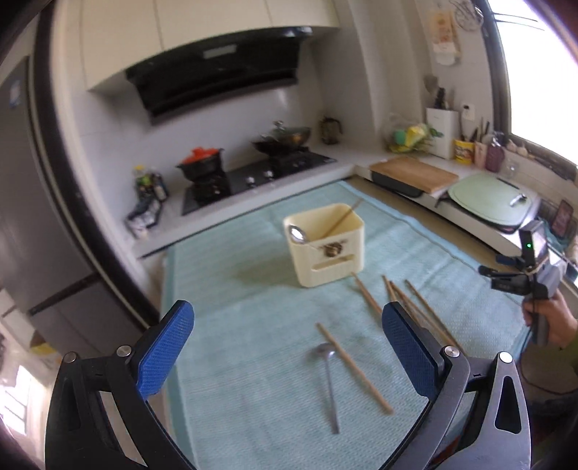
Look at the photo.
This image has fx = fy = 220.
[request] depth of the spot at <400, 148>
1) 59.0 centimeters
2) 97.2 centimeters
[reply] 2
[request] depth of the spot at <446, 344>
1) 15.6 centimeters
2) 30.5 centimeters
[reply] 2
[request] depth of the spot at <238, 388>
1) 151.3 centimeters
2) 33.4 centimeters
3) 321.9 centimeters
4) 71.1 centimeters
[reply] 2
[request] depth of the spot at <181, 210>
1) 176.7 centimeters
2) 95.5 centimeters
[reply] 2
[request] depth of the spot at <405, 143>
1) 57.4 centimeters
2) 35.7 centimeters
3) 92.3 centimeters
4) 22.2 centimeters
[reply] 3
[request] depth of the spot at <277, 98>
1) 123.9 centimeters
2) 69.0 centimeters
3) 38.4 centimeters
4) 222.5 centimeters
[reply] 1
